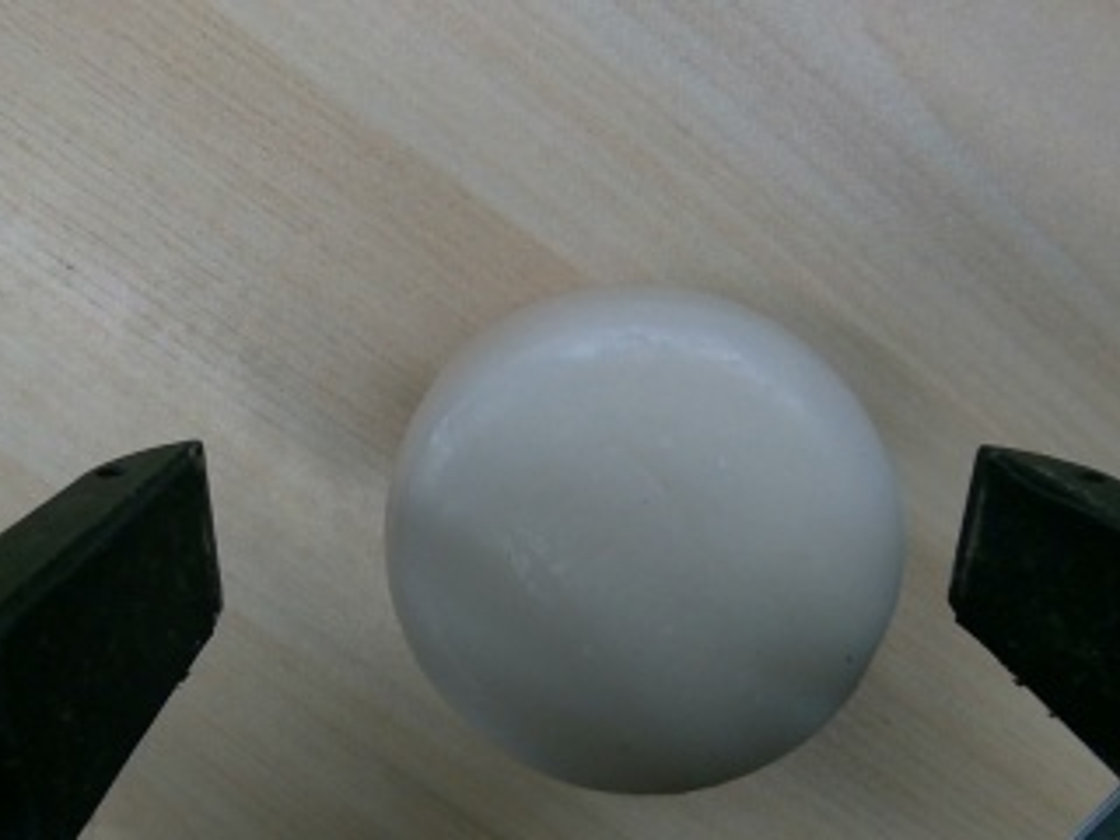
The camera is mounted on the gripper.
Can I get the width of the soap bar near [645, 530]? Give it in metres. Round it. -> About 0.07 m.
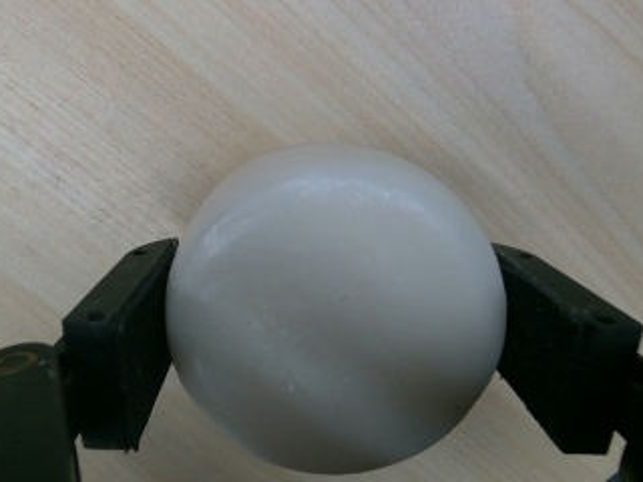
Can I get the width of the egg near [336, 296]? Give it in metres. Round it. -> About 0.06 m.
